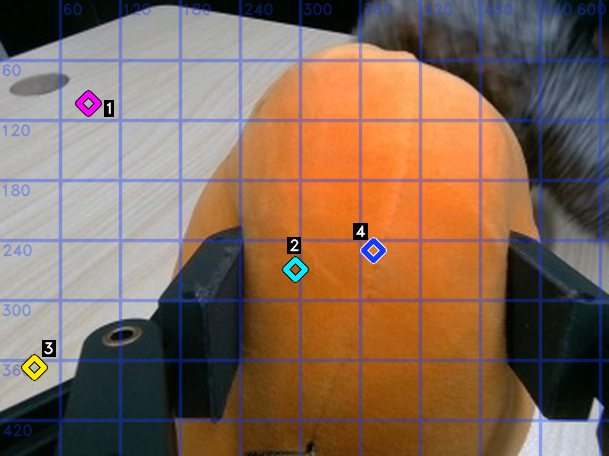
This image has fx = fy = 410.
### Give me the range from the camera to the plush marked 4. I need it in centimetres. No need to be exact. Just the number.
7

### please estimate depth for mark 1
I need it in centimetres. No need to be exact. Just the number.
37

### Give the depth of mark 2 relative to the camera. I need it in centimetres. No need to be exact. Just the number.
8

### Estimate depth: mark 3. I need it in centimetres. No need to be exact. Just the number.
19

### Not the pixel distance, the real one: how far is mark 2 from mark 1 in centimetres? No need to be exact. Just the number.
36

